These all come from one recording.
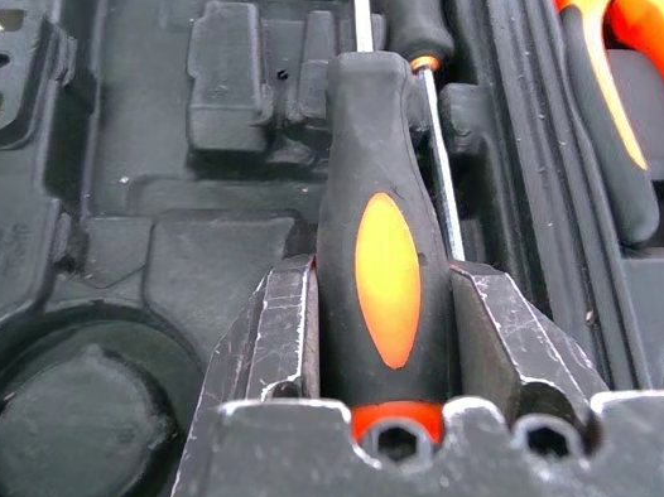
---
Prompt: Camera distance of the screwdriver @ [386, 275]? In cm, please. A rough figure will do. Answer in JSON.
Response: {"value_cm": 8}

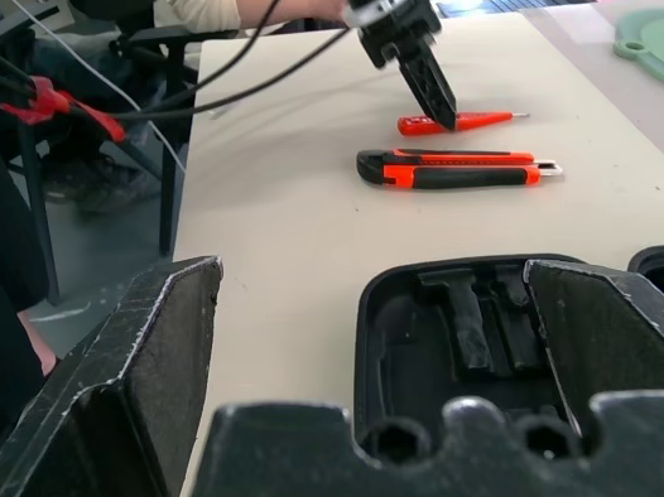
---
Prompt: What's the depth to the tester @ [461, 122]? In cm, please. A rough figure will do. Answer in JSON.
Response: {"value_cm": 43}

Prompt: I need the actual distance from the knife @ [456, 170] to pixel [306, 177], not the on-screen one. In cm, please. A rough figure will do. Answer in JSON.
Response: {"value_cm": 12}

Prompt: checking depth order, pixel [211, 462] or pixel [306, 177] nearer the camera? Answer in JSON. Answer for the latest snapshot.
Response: {"value": "pixel [211, 462]"}

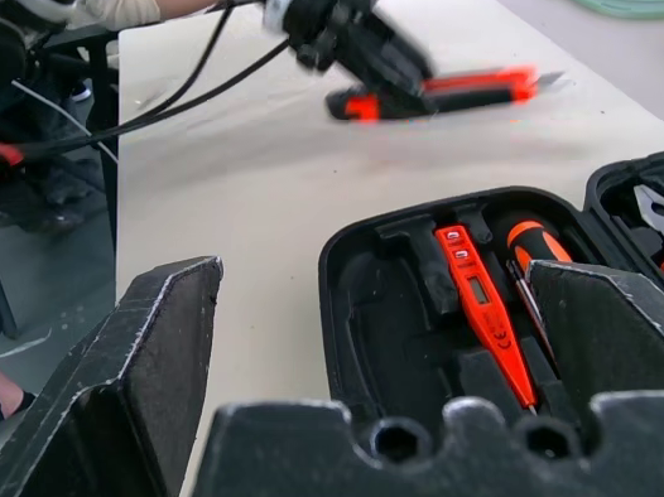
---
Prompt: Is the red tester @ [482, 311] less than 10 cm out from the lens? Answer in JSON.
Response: {"value": false}

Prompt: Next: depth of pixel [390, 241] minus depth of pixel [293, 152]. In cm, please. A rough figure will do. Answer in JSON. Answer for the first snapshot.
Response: {"value_cm": -5}

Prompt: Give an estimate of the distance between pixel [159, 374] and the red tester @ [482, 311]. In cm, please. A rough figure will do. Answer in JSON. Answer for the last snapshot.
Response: {"value_cm": 19}

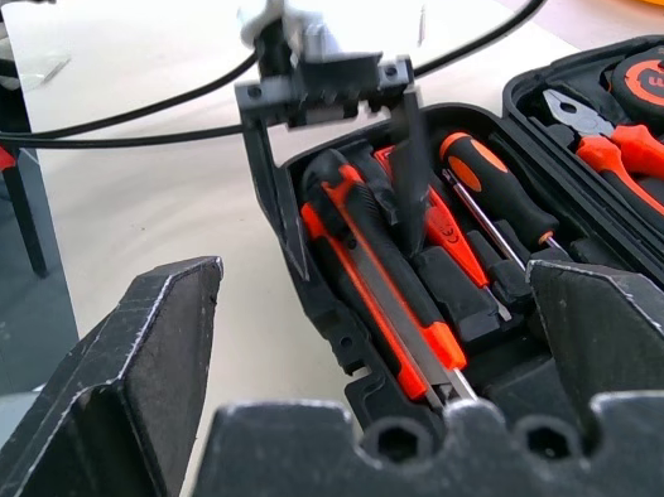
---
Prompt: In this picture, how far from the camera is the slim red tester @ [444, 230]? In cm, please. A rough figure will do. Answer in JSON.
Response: {"value_cm": 24}

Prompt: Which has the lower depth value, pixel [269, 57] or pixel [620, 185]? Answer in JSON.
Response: {"value": "pixel [269, 57]"}

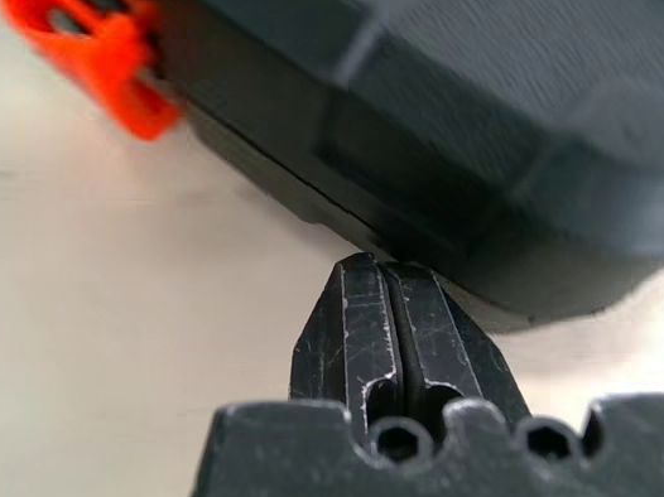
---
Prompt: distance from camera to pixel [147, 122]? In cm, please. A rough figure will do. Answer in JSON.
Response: {"value_cm": 12}

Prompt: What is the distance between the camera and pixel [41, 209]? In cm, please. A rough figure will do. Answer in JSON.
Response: {"value_cm": 13}

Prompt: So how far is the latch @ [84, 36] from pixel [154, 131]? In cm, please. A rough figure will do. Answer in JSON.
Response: {"value_cm": 3}

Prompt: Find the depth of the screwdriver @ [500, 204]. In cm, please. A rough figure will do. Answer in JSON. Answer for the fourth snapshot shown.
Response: {"value_cm": 25}

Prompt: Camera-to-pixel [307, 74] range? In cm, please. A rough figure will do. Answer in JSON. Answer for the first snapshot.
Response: {"value_cm": 14}

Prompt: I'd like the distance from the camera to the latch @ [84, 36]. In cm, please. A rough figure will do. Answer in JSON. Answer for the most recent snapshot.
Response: {"value_cm": 11}

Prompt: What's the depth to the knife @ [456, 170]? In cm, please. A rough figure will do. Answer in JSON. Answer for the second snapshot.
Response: {"value_cm": 37}

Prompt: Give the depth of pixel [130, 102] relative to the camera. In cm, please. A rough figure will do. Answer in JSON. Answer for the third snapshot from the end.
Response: {"value_cm": 45}

